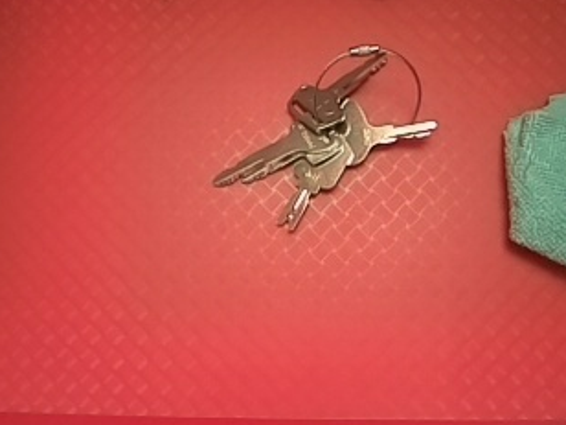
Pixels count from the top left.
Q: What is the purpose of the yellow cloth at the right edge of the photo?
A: The cloth is blue-green, not yellow, and its purpose is not shown.
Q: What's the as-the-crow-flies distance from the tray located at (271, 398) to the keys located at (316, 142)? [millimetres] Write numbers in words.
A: One hundred twenty-seven millimetres.
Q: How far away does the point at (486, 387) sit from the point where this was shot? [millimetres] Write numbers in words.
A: Two hundred eighty-six millimetres.
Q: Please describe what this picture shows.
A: The picture shows a bunch of metal keys on a wire ring resting on a red textured surface, with part of a blue-green cloth at the right edge.
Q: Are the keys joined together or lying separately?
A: The keys are joined together on a wire ring.
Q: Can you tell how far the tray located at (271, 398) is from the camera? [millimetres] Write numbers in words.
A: Two hundred eighty-five millimetres.
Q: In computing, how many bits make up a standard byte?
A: Eight bits.
